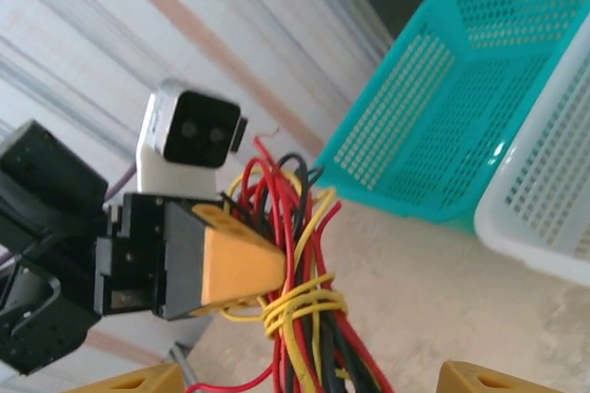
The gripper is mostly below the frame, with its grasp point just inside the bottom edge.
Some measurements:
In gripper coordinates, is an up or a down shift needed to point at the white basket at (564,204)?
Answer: For pointing at the white basket at (564,204), the required vertical shift in the gripper's frame is down.
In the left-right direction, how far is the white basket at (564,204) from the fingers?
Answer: The left-right offset of the white basket at (564,204) with respect to the end effector is 24.3 cm right.
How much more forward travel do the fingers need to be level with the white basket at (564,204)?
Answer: Depth-wise, along the approach, the white basket at (564,204) lies in front of the fingers by 30.0 cm.
